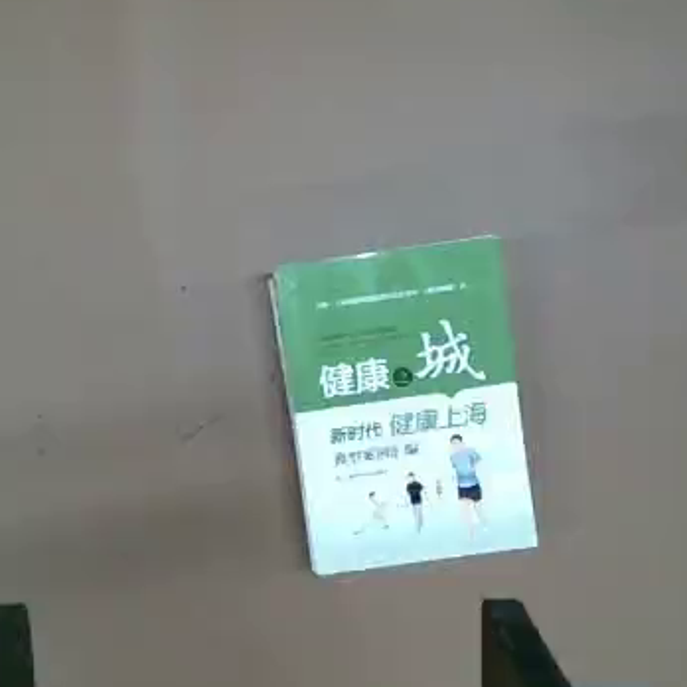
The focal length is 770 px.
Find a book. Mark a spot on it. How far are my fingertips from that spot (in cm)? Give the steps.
Where the fingertips would meet: pixel (262, 605), depth ≈ 15.6 cm
Book: pixel (395, 338), depth ≈ 58.3 cm
Forward = object depth − fingertip depth = 58.3 − 15.6 = 42.7 cm
Right of the fingertips ≈ 7.8 cm
Down from the fingertips ≈ -5.4 cm
Straight-line distance = √(forward² + right² + down²) = √(42.7² + 7.8² + (-5.4)²) = 43.7 cm
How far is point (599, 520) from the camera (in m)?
0.633
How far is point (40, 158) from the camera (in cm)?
61.4
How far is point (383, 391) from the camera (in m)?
0.584
